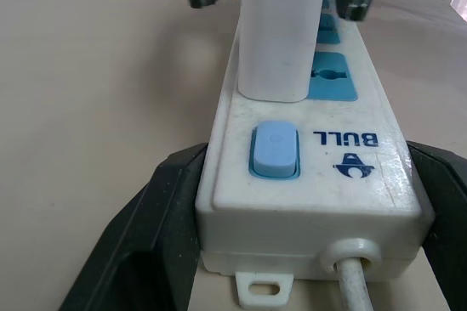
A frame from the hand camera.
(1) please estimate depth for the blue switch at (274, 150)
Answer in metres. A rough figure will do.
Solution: 0.09
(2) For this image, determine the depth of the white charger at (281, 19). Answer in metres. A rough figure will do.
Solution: 0.09
